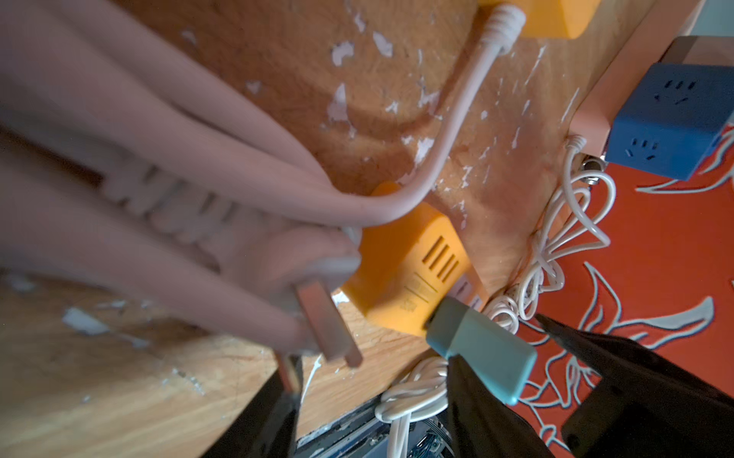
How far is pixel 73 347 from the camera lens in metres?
0.065

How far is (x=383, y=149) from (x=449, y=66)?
42mm

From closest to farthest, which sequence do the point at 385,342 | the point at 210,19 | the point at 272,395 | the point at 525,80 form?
the point at 210,19, the point at 272,395, the point at 525,80, the point at 385,342

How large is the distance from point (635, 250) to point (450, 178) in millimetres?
575

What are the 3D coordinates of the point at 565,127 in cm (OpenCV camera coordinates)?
(18.1, -8.2, 23.9)

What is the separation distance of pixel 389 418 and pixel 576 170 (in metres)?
0.350

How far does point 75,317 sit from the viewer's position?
2.46 inches

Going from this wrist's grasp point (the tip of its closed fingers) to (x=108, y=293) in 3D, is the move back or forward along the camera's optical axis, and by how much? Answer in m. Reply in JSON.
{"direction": "back", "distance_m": 0.031}

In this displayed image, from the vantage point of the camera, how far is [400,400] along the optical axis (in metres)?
0.243

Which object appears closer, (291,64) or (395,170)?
(291,64)

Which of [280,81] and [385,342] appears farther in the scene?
[385,342]

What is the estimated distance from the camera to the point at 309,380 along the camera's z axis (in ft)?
0.490

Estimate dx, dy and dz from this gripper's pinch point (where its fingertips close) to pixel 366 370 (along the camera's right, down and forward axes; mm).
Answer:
(-4, 56, 102)

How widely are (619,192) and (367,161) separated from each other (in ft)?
2.115

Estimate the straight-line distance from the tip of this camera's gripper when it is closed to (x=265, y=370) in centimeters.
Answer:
5.6

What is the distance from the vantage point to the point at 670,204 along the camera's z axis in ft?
1.524

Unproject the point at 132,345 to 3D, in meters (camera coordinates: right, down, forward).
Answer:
(-0.069, 0.034, 0.074)

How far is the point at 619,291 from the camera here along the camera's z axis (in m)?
0.494

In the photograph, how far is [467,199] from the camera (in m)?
0.175

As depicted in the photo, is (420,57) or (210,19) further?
(420,57)

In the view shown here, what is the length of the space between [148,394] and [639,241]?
27.81 inches

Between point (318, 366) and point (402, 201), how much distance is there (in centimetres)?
11.6

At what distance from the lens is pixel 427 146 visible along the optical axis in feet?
0.394

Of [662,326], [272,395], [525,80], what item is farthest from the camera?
[662,326]

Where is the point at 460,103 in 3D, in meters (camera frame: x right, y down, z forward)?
(0.035, -0.043, 0.101)

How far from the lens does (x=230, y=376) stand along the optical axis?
10.6 centimetres

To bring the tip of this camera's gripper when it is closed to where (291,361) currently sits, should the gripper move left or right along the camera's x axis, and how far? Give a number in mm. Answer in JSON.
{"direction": "left", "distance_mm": 26}
